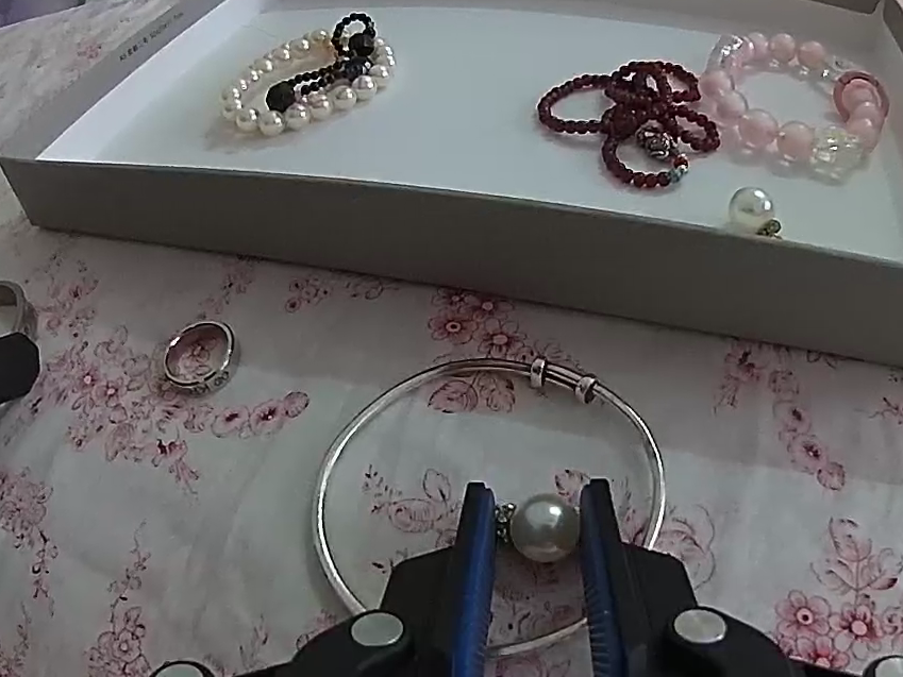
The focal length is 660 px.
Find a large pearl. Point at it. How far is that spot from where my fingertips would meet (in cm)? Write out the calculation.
Where the fingertips would meet: at (543, 519), depth ≈ 12.9 cm
Large pearl: at (541, 528), depth ≈ 12.0 cm
Forward = object depth - fingertip depth = 12.0 - 12.9 = -0.9 cm
Right of the fingertips ≈ 0.0 cm
Down from the fingertips ≈ -0.1 cm
Distance = √(forward² + right² + down²) = √((-0.9)² + 0.0² + (-0.1)²) = 0.9 cm
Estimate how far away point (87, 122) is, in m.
0.214
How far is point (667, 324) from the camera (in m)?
0.160
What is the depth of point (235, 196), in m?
0.157
